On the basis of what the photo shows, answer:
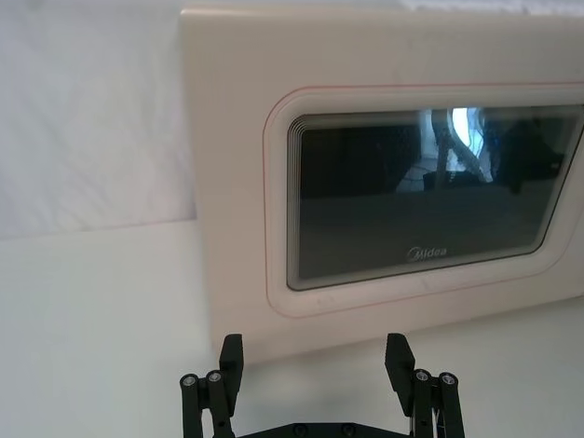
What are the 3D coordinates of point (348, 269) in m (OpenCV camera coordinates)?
(0.041, 0.037, 0.269)

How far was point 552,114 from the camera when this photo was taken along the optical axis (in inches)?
9.82

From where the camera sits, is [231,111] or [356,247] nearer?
[231,111]

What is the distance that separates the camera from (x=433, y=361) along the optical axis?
304 mm

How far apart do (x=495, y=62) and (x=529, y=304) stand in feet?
0.80

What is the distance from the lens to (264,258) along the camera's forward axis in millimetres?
239

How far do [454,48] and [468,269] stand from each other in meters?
0.18

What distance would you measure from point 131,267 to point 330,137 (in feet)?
1.03

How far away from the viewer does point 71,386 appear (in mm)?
290

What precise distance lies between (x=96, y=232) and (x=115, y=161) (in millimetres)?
100

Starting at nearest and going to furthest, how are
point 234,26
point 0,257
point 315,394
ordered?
point 234,26, point 315,394, point 0,257

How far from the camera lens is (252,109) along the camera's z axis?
0.623 feet

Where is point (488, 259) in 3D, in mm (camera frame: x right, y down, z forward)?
(165, 34, 308)

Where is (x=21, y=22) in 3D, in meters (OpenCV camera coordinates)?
(-0.277, -0.201, 0.377)

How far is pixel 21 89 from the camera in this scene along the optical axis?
405 mm

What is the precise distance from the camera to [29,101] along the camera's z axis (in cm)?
41.2

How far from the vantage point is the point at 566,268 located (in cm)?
33.5

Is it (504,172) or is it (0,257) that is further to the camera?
(0,257)

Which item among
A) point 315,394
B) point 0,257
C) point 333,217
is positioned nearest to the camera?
point 333,217

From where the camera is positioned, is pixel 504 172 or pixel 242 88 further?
pixel 504 172

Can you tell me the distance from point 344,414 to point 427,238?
0.14m

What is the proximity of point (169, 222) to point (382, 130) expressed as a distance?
384mm

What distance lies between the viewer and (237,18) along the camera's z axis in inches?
6.66
